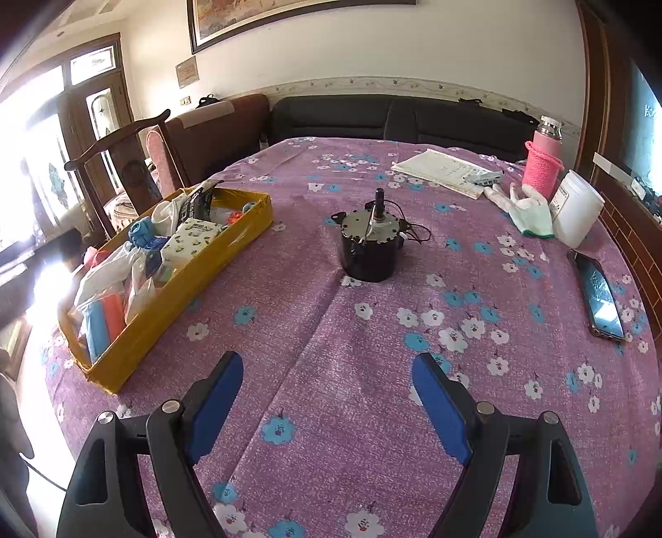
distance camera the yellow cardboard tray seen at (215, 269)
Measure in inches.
10.6 in
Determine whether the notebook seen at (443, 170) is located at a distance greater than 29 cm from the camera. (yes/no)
yes
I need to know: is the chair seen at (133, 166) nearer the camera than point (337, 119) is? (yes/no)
yes
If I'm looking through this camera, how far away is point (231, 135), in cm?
134.8 cm
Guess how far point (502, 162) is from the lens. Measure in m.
0.486 m
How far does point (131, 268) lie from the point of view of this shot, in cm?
25.1 cm
